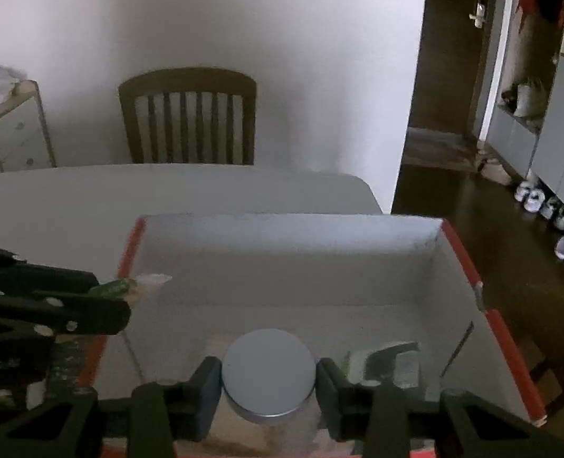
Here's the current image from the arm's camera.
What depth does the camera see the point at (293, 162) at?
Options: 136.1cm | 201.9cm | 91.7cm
136.1cm
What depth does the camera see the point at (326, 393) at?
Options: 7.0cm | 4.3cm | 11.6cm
11.6cm
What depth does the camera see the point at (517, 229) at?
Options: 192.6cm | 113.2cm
192.6cm
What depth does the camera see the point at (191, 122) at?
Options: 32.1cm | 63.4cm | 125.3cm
125.3cm
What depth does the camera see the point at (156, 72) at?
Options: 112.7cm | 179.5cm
112.7cm
